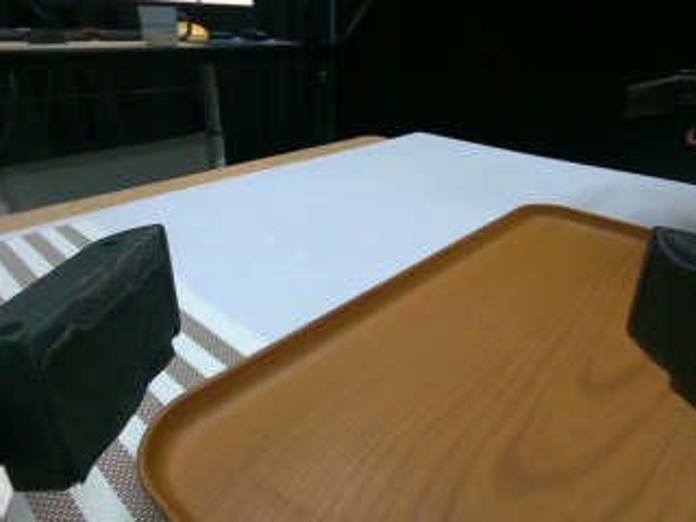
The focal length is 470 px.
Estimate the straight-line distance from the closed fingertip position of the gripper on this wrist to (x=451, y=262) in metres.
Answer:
0.225

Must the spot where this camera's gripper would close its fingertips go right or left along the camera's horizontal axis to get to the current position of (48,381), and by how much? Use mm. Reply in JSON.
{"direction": "left", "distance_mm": 51}

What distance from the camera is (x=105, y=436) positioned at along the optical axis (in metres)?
0.068

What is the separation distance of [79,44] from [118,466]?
55.05 inches

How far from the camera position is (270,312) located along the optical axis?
0.283m

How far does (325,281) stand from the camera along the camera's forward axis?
316 mm

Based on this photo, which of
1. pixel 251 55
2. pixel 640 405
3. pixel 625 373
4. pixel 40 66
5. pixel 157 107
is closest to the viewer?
pixel 640 405

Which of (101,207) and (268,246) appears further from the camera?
(101,207)

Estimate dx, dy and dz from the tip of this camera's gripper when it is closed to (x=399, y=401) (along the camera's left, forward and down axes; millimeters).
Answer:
(-8, 101, 61)

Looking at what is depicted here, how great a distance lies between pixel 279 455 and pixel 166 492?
0.041 meters

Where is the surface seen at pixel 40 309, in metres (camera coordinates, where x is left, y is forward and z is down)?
(0.038, 0.059, 0.006)

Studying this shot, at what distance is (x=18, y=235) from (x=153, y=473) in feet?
0.954

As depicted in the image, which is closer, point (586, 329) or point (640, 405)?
point (640, 405)

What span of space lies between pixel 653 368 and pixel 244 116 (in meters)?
2.070

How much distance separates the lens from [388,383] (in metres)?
0.223

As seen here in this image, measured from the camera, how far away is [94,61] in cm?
107.6

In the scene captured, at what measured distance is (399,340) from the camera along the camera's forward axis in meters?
0.253

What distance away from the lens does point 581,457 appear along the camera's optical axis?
0.185 meters

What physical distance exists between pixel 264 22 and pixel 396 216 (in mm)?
1684

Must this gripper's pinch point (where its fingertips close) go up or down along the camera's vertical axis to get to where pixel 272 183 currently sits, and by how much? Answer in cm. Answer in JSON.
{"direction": "up", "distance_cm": 8.3}

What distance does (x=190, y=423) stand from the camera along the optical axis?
196 millimetres

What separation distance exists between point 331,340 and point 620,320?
171 mm

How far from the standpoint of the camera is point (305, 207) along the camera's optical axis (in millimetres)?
440

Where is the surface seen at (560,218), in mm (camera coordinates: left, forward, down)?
(-188, 410, -38)

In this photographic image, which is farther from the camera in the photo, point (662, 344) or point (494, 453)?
point (494, 453)

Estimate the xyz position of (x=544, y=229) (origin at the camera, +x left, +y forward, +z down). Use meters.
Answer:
(-0.167, 0.393, -0.027)

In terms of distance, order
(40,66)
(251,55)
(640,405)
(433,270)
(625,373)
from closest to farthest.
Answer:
(640,405), (625,373), (433,270), (40,66), (251,55)
